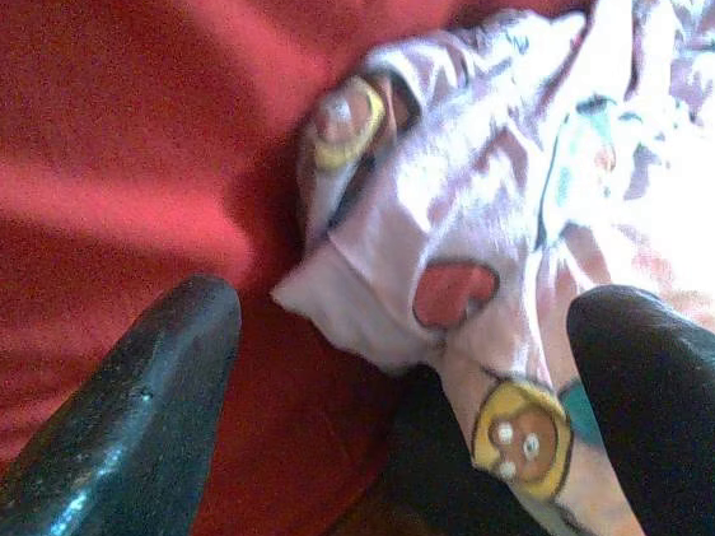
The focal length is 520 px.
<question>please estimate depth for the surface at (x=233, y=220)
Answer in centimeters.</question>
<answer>Approximately 27.3 cm</answer>
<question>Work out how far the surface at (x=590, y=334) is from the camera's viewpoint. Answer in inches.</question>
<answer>Approximately 3.7 in</answer>
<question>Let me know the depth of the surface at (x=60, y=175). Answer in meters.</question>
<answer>Approximately 0.168 m</answer>
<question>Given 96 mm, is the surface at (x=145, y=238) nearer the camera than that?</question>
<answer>No</answer>
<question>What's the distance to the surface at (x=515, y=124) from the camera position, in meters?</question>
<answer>Approximately 0.331 m</answer>
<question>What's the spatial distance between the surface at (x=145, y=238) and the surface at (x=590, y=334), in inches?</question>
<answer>Approximately 7.3 in</answer>
